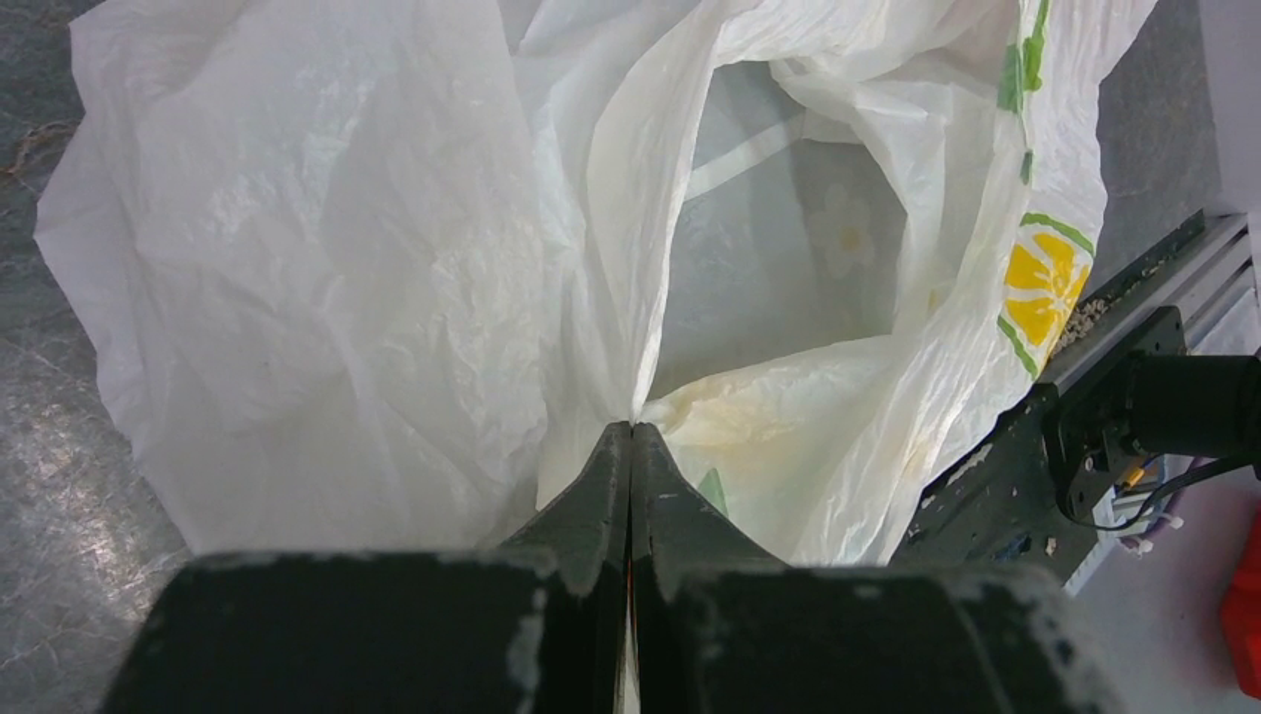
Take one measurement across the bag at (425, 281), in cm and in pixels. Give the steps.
Physical size ≈ 28.2 cm
Endpoints: (58, 281), (1083, 281)
Apparent size = 1083 − 58 = 1025 px
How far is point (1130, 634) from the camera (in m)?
0.432
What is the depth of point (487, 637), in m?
0.031
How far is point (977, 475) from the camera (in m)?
0.331
